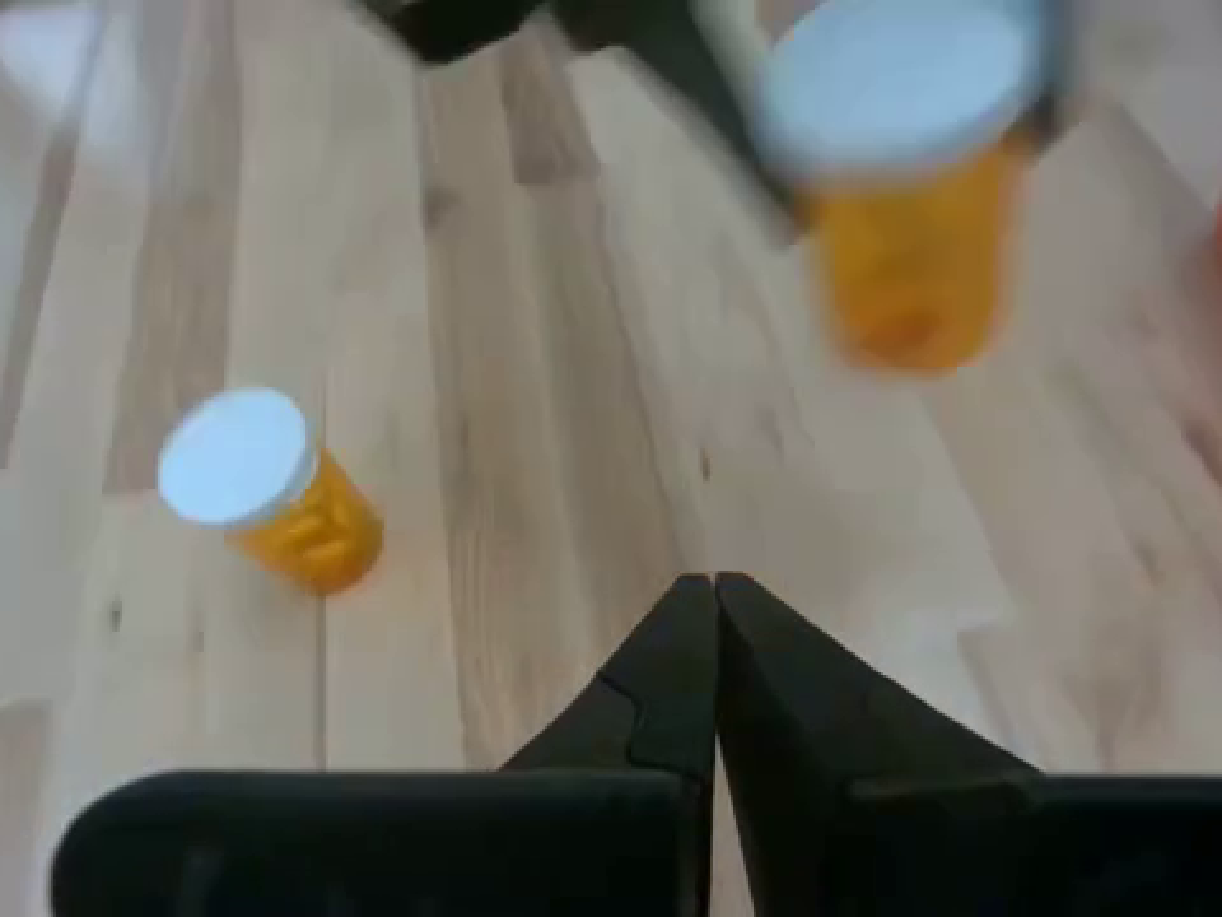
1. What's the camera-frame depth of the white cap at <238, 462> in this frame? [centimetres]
23.4
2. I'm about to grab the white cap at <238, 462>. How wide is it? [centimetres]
4.3
